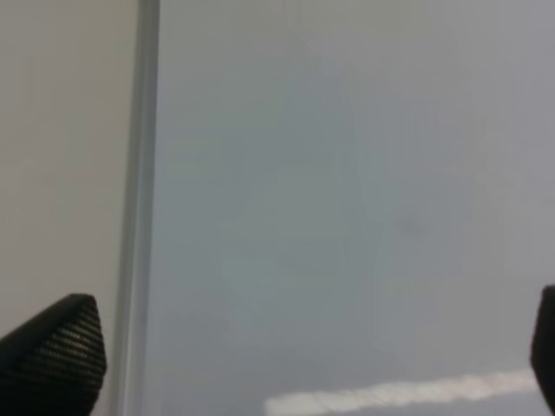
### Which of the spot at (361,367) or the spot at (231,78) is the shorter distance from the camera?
Looks like the spot at (361,367).

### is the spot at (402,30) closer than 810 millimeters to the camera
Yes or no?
Yes.

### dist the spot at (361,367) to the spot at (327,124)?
Estimated: 219 millimeters.

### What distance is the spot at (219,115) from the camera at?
Depth: 490 millimeters.

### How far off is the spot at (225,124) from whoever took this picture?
487 millimeters.

